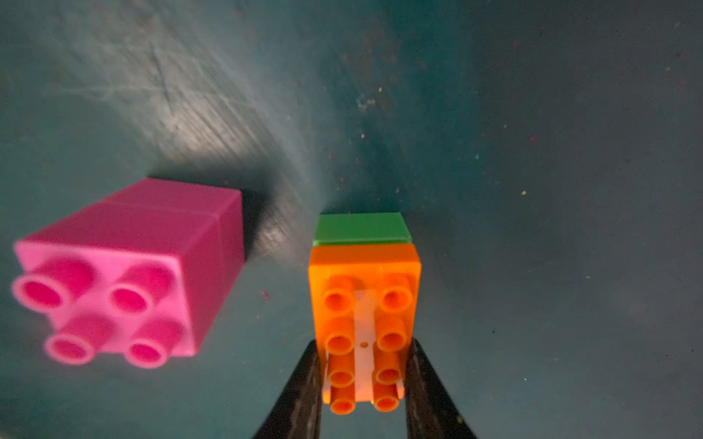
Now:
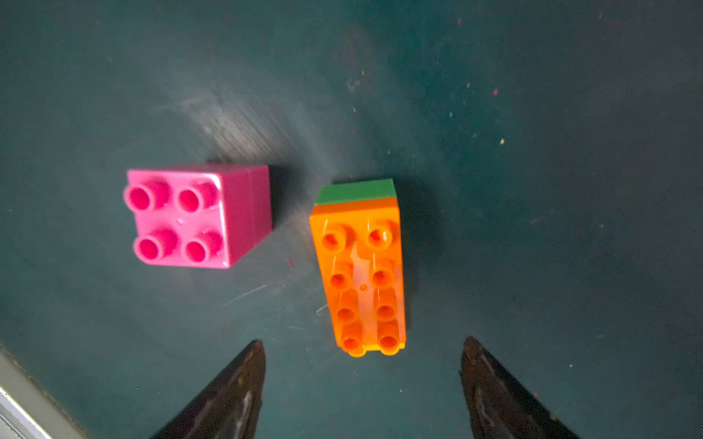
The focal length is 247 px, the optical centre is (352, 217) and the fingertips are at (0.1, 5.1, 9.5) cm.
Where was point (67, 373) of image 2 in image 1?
out of view
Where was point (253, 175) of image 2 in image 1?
[222, 219]
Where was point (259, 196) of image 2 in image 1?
[229, 236]
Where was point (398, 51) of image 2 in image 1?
[430, 67]
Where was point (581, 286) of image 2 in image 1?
[554, 323]
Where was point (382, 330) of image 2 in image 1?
[380, 391]
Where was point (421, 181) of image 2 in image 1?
[431, 224]
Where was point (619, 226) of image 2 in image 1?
[603, 277]
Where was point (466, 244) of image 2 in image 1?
[463, 286]
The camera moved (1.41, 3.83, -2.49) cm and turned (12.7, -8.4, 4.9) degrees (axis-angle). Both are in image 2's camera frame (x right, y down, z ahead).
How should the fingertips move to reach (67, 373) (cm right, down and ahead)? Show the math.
Match in image 1: out of view, so can't triangulate
Depth ≈ 15.4 cm
Right of the camera ≈ -17.9 cm
Down from the camera ≈ 9.1 cm
Offset = (right, down, depth) − fingertips = (-17.9, 9.1, 15.4) − (0.1, 5.1, 9.5) = (-18.0, 4.0, 5.9) cm
Would the fingertips close on that exact spot? no
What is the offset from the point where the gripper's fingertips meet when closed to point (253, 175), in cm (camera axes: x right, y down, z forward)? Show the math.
Match in image 1: (222, 219)
Lens distortion: small
With the camera's turn undone = (222, 219) rotated by (-12.7, 8.4, -4.9) degrees = (265, 282)
Shift in y = 282 − 175 = 107 px
Pixels from centre = 282 − 217 = 65 px
Depth = (focal length × move down − pixels from centre × move ahead) / shift = (247 × 3.83 − 65 × (-2.49)) / 107 = (946.01 − (-161.85)) / 107 = 1107.86 / 107 = 10.4 cm
Right of the camera ≈ -4.2 cm
Down from the camera ≈ -1.6 cm
Offset = (right, down, depth) − fingertips = (-4.2, -1.6, 10.4) − (0.1, 5.1, 9.5) = (-4.3, -6.7, 0.9) cm
Would the fingertips close on that exact spot? no
